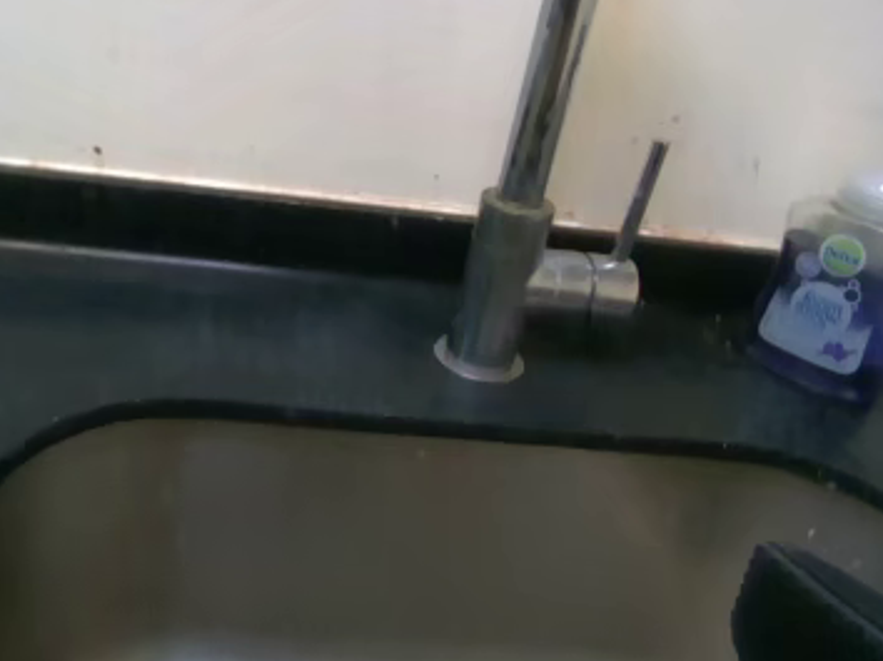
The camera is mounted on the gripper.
Q1. How far must the jaws travel forward to reach the level of the soap bottle at pixel (861,260), in millimeters? No need to be exact. Number only.
A1. 313

Q2. What distance is the faucet from the camera at, in millimeters? No need to be exact. Number only.
A2. 393

Q3. How big is the sideways gap from the hand to the soap bottle at pixel (861,260), and which way, in millimeters? No need to be exact.
A3. right by 265

